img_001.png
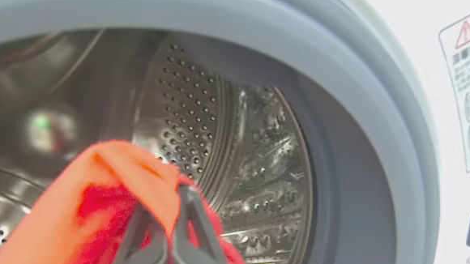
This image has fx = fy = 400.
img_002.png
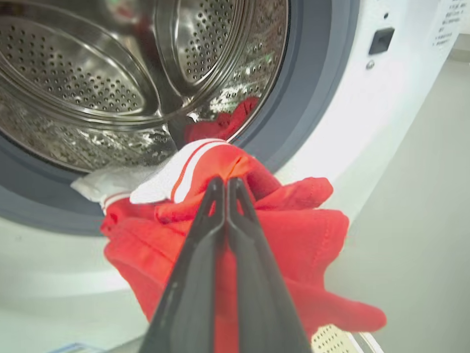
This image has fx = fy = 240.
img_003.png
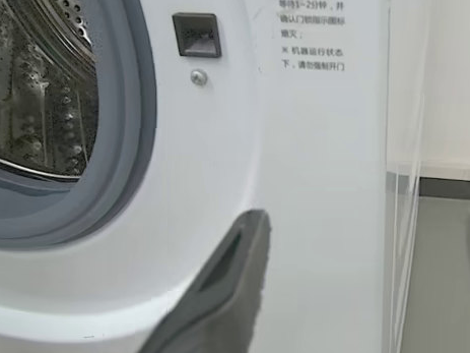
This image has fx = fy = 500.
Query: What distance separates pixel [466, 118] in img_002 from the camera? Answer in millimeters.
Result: 905
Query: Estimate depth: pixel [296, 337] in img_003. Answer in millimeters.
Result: 349
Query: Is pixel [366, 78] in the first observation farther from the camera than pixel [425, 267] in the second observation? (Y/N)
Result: N
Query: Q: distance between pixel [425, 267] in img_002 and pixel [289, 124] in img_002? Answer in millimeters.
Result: 526
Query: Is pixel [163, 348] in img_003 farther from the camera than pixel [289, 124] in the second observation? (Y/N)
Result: N
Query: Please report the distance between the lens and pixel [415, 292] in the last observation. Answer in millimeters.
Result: 736
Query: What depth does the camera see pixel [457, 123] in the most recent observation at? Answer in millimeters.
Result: 847
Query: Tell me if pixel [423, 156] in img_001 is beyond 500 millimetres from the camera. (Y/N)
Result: N
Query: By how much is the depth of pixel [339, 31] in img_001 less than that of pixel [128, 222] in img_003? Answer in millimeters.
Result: 225
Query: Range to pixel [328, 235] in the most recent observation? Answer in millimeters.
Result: 288
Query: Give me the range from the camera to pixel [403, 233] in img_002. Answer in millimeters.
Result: 622
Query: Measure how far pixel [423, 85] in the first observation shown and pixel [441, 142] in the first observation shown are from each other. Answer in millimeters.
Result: 34
